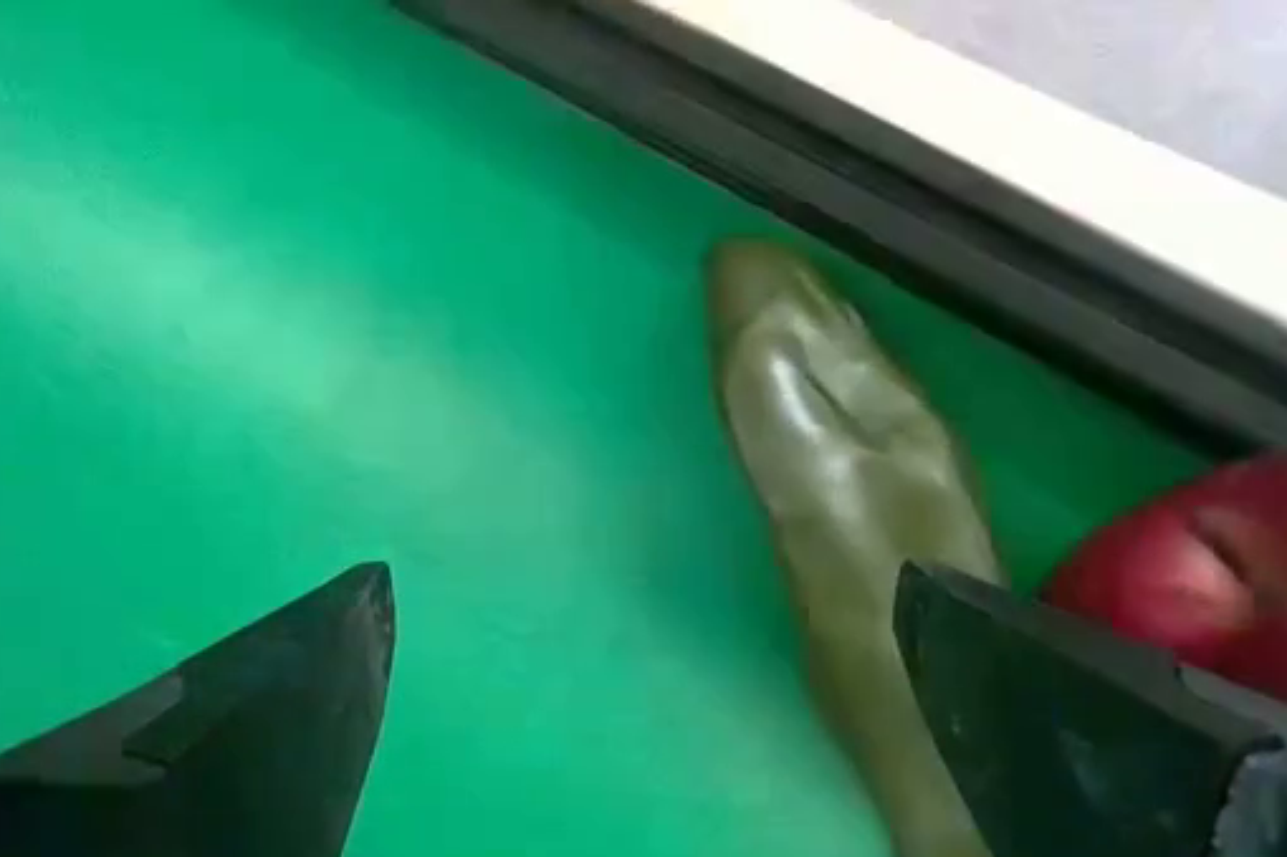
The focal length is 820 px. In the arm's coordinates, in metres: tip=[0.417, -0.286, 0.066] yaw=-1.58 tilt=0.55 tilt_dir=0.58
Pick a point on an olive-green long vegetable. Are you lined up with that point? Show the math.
Olive-green long vegetable: pixel (840, 496)
Going straight down, the gripper lands at: (733, 574)
Error right in the image ~ 0.021 m
Error up in the image ~ 0.015 m
Image right, in the arm's axes = (cos(yaw), sin(yaw)) = (cos(-1.58), sin(-1.58)) = (-0.009, -1.000)
Image up, in the arm's axes = (-sin(yaw), cos(yaw)) = (1.000, -0.009)
Move = error right * image right + error up * image up = 0.021 * (-0.009, -1.000) + 0.015 * (1.000, -0.009) = (0.015, -0.021) m
New position = tip + move = (0.417, -0.286) + (0.015, -0.021) = (0.432, -0.307) m
Distance to move = sqrt(0.015**2 + (-0.021)**2) = 0.026 m
Lined up (within 0.02 m)? 0.026 >= 0.02, so no
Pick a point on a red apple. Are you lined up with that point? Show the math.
Red apple: pixel (1237, 587)
Going straight down, the gripper lands at: (733, 574)
Error right in the image ~ 0.069 m
Error up in the image ~ 0.003 m
Image right, in the arm's axes = (cos(yaw), sin(yaw)) = (cos(-1.58), sin(-1.58)) = (-0.009, -1.000)
Image up, in the arm's axes = (-sin(yaw), cos(yaw)) = (1.000, -0.009)
Move = error right * image right + error up * image up = 0.069 * (-0.009, -1.000) + 0.003 * (1.000, -0.009) = (0.002, -0.069) m
New position = tip + move = (0.417, -0.286) + (0.002, -0.069) = (0.419, -0.355) m
Distance to move = sqrt(0.002**2 + (-0.069)**2) = 0.069 m
Lined up (within 0.02 m)? 0.069 >= 0.02, so no
